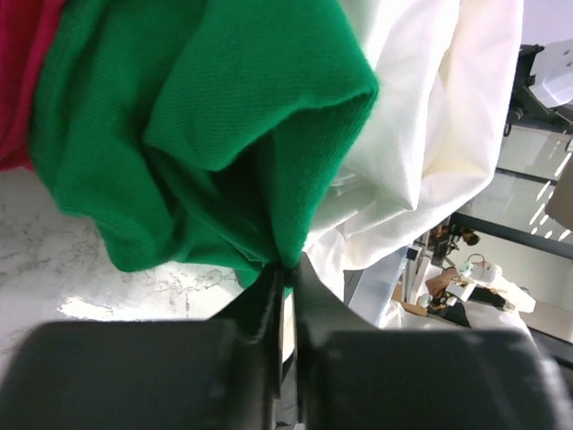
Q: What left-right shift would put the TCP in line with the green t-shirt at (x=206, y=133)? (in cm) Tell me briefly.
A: Looks like 1.5 cm left.
